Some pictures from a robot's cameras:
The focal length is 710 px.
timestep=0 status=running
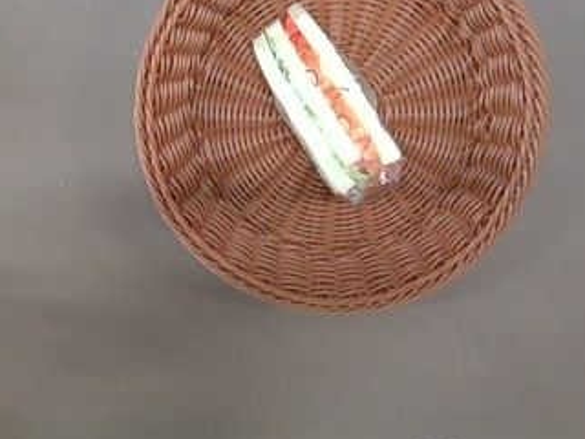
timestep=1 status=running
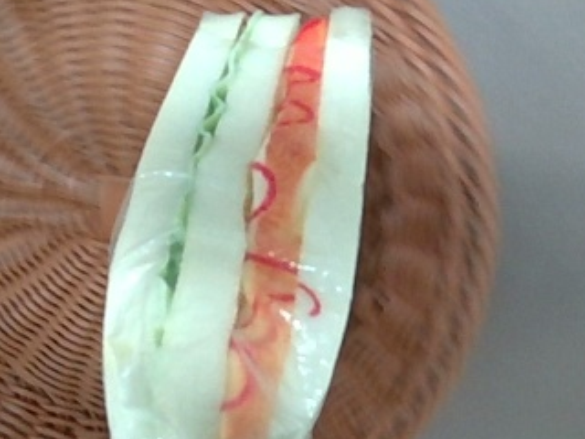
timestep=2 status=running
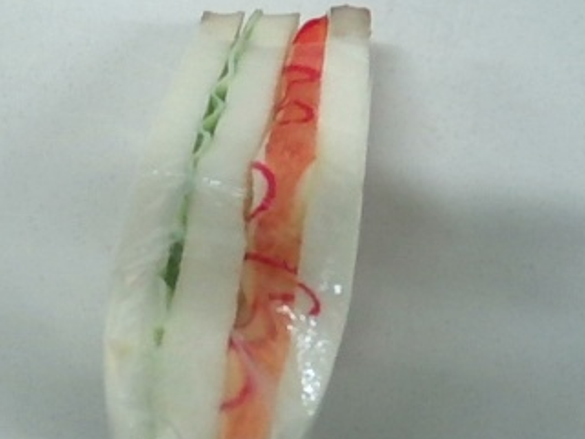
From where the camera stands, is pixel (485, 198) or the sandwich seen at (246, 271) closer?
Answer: The sandwich seen at (246, 271).
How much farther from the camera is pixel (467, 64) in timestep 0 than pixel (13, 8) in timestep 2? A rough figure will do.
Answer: 314 millimetres.
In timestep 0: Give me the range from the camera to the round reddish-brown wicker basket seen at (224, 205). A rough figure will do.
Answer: Around 565 millimetres.
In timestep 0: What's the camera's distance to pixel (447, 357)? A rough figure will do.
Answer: Around 615 millimetres.
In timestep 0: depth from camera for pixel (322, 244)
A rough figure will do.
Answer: Around 575 millimetres.
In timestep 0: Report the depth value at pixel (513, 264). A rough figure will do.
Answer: Around 591 millimetres.
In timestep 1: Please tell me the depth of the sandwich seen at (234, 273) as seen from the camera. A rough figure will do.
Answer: Around 143 millimetres.
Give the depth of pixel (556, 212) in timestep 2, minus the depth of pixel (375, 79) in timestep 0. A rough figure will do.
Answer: -309 millimetres.
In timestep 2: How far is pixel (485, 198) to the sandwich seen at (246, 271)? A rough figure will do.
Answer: Around 113 millimetres.
